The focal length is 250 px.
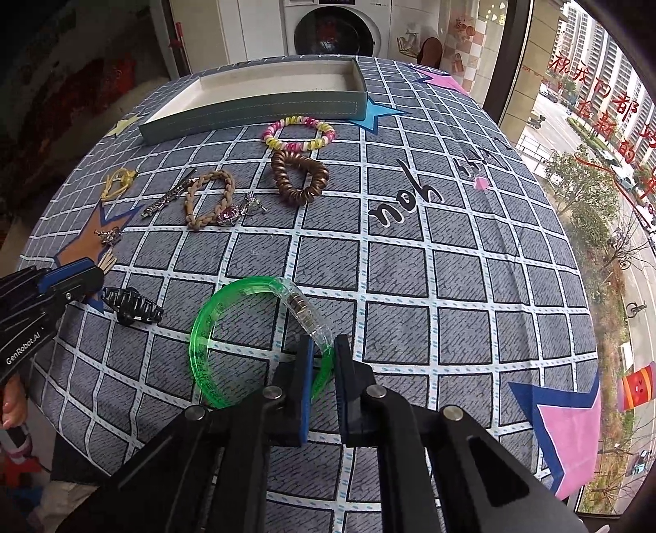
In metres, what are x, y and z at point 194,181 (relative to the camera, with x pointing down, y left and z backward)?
(-0.088, 0.112, -0.191)

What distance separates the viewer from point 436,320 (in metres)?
0.133

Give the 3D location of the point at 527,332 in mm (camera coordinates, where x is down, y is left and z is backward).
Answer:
(35, -138, -124)

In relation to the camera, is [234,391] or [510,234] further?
[510,234]

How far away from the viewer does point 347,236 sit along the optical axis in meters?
0.159

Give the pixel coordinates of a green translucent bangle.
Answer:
(213,340)

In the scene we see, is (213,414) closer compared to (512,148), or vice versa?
(213,414)

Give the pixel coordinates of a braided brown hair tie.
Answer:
[209,197]

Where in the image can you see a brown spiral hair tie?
[299, 176]

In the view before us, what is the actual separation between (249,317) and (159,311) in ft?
0.204

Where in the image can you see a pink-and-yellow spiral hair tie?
(299, 133)

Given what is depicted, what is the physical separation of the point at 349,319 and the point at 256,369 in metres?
0.057

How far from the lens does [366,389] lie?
0.256ft

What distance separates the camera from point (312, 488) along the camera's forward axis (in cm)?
9.5

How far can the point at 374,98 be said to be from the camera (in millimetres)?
273

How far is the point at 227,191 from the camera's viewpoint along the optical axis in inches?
6.94

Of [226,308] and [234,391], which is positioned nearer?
[234,391]

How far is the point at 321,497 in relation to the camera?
9.2cm

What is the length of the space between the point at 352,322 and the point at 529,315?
128 mm

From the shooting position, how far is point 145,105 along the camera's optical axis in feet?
1.220

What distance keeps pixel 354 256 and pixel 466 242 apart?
0.274 feet
